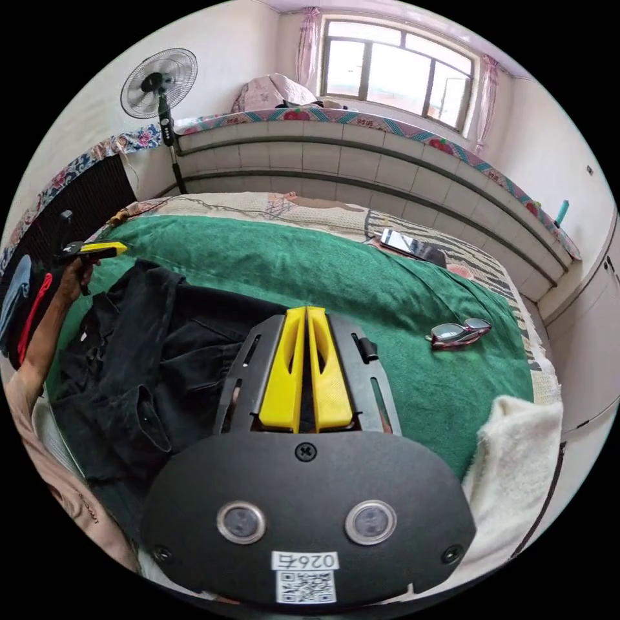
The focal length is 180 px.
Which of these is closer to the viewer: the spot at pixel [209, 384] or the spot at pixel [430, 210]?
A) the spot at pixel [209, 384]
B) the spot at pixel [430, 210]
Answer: A)
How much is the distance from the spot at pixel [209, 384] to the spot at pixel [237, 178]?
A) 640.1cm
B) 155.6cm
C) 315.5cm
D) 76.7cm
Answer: B)
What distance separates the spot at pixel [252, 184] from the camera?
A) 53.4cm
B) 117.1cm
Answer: B)
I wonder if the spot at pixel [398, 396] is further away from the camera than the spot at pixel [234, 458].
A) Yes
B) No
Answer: A)
